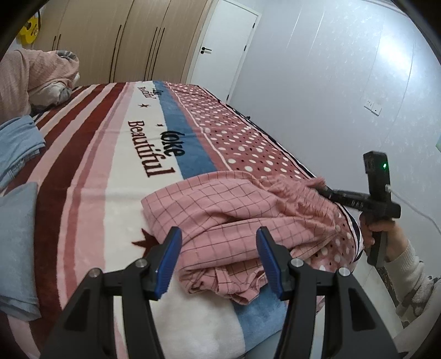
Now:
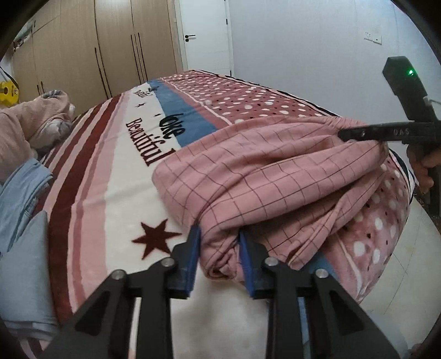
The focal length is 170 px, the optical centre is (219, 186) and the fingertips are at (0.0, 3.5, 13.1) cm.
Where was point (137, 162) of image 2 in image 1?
[138, 169]
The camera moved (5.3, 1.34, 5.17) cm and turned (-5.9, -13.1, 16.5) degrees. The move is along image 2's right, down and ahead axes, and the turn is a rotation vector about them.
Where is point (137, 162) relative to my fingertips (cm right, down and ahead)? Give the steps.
In image 1: (138, 169)
Lens distortion: small
With the camera's turn undone = (138, 169) rotated by (5.9, 13.1, -16.5) degrees = (177, 170)
Disparity in x = 177 − 137 = 40 px
Pixels from centre = 177 − 219 = -42 px
Depth = (focal length × move right − pixels from centre × move ahead) ÷ disparity = (170 × 5.3 − (-42) × 5.17) ÷ 40 = (901 − (-217.14)) ÷ 40 = 1118.14 ÷ 40 = 28.0 cm
Right of the camera ≈ -14.8 cm
Down from the camera ≈ -4.3 cm
From the fingertips = (right, down, depth) − fingertips = (-14.8, -4.3, 28.0) − (0.0, 3.5, 13.1) = (-14.8, -7.8, 14.9) cm
Is that point where the fingertips would close? no
